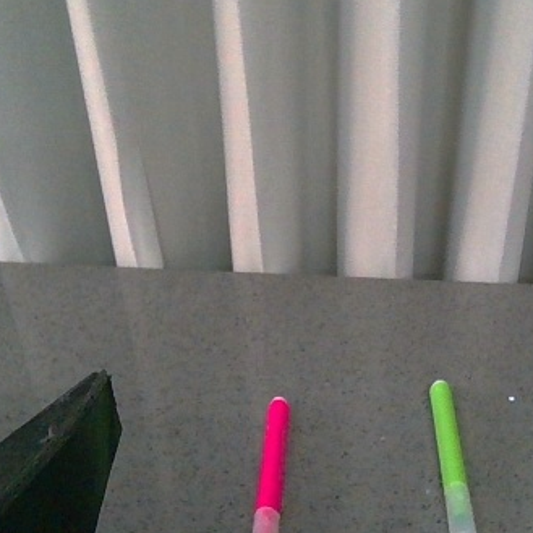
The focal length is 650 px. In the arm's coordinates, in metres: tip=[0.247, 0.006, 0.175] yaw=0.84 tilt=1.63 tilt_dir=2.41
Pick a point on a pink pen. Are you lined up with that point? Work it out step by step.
Pink pen: pixel (276, 439)
Spot straight below the gripper: below the image
Gap right in the image ~ -0.043 m
Gap up in the image ~ 0.249 m
Image right, in the arm's axes = (cos(yaw), sin(yaw)) = (cos(0.84), sin(0.84)) = (0.667, 0.745)
Image up, in the arm's axes = (-sin(yaw), cos(yaw)) = (-0.745, 0.667)
Move = gap right * image right + gap up * image up = -0.043 * (0.667, 0.745) + 0.249 * (-0.745, 0.667) = (-0.214, 0.134) m
Target = tip + move = (0.247, 0.006) + (-0.214, 0.134) = (0.033, 0.140) m
Distance to move = sqrt((-0.214)**2 + 0.134**2) = 0.252 m
Lined up (within 0.02 m)? 0.252 >= 0.02, so no
